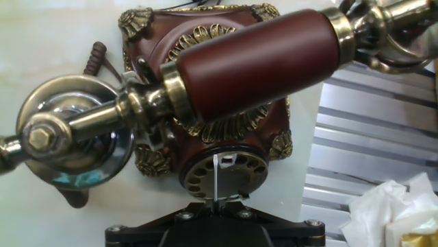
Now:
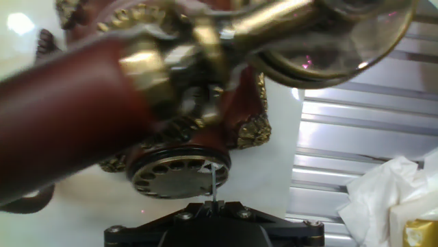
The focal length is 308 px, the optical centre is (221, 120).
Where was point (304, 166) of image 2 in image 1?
[313, 184]
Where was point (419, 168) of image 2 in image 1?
[406, 191]
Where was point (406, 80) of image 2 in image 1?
[394, 116]
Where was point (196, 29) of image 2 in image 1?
[372, 9]
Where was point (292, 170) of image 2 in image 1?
[304, 188]
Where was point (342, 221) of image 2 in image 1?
[344, 239]
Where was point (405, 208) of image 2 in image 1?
[399, 225]
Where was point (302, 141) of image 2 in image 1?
[313, 162]
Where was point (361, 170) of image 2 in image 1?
[359, 191]
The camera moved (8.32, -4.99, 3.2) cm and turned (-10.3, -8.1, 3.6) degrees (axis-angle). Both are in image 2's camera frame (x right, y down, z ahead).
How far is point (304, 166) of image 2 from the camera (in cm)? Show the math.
In image 1: (313, 184)
Lens distortion: small
With the camera's turn undone = (313, 184) rotated by (10.3, 8.1, -3.6) degrees = (363, 122)
Disparity in x = 363 - 304 = 59 px
Pixels from centre = 363 - 221 = 142 px
Depth = (focal length × move right - pixels from centre × move ahead) / disparity = (308 × 8.32 - 142 × 3.2) / 59 = (2562.56 - 454.4) / 59 = 2108.16 / 59 = 35.7 cm
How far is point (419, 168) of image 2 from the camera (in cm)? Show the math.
In image 1: (406, 191)
Lens distortion: small
With the camera's turn undone = (406, 191) rotated by (10.3, 8.1, -3.6) degrees = (469, 125)
Disparity in x = 469 - 419 = 50 px
Pixels from centre = 469 - 221 = 248 px
Depth = (focal length × move right - pixels from centre × move ahead) / disparity = (308 × 8.32 - 248 × 3.2) / 50 = (2562.56 - 793.6) / 50 = 1768.96 / 50 = 35.4 cm
